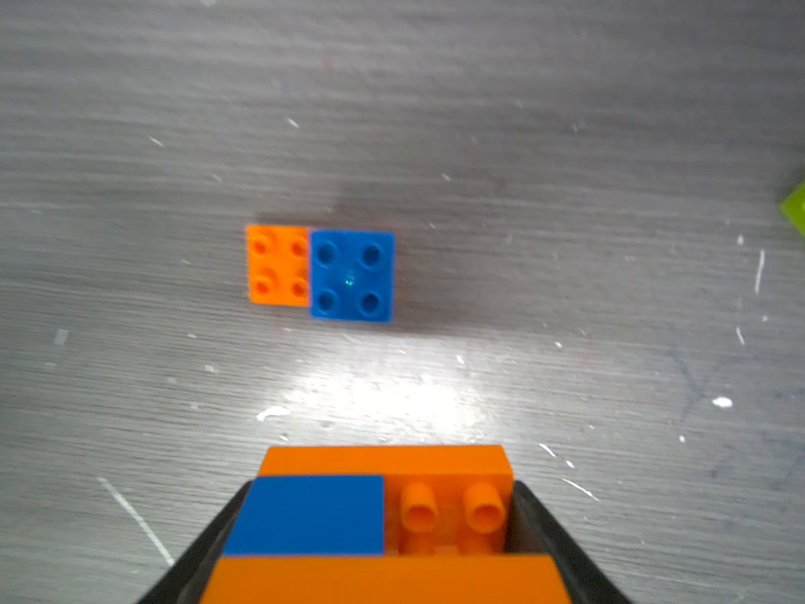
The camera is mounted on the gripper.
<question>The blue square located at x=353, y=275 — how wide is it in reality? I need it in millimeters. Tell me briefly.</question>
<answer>The blue square located at x=353, y=275: about 31 mm.</answer>
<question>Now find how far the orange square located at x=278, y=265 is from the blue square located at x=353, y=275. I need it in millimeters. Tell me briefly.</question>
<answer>Roughly 39 mm.</answer>
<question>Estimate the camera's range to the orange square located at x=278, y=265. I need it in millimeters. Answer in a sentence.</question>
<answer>The depth is 141 mm.</answer>
